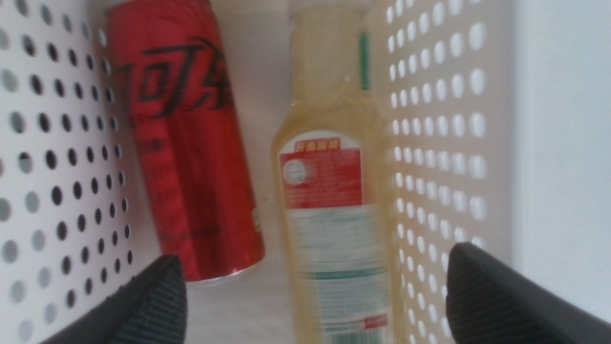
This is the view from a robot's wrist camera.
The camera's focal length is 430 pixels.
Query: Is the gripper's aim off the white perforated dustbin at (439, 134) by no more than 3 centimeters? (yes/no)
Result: No.
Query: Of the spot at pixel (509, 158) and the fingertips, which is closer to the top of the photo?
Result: The spot at pixel (509, 158).
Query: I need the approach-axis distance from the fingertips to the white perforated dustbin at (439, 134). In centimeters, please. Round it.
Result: 9 centimeters.
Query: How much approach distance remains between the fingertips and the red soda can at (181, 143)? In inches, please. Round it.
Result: 4 inches.
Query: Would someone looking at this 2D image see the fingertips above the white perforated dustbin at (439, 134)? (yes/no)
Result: No.
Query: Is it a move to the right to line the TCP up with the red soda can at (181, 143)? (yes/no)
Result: No.
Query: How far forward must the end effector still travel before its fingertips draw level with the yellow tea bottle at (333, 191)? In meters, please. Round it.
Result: 0.09 meters.
